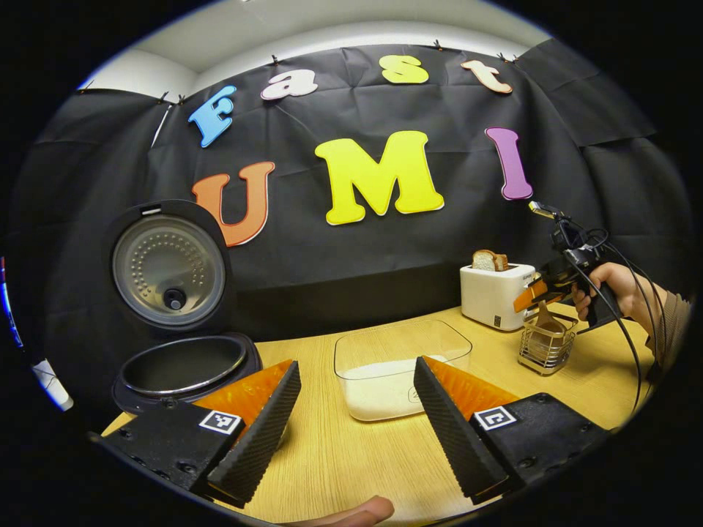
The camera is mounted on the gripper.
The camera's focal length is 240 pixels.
The vector from the point at (278, 244) to the white toaster seen at (496, 293) has a length of 0.575 m.
The vector from the point at (526, 241) to the point at (332, 402) has a length of 0.714 m.
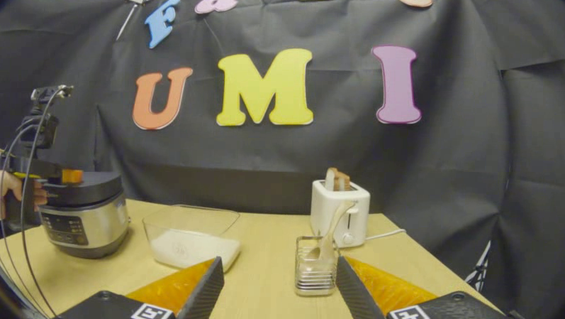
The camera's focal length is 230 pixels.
The vector from the white toaster seen at (339, 212) to the rice cooker seen at (84, 219) has a length of 0.566 m.
The vector from the point at (130, 130) to the point at (140, 49) has a length of 0.517 m.
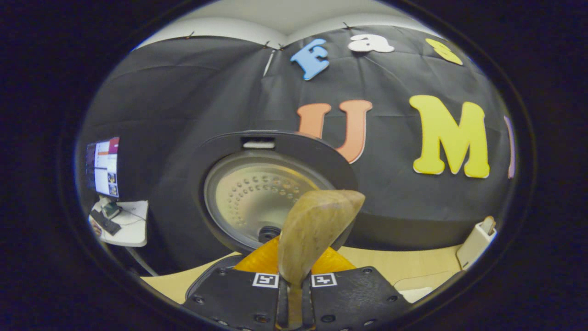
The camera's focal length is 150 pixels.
The vector from the point at (269, 111) to the point at (372, 227) has a length of 0.832 m.
The vector from the wooden spoon seen at (312, 230) to the point at (234, 94) has a length of 1.014 m.
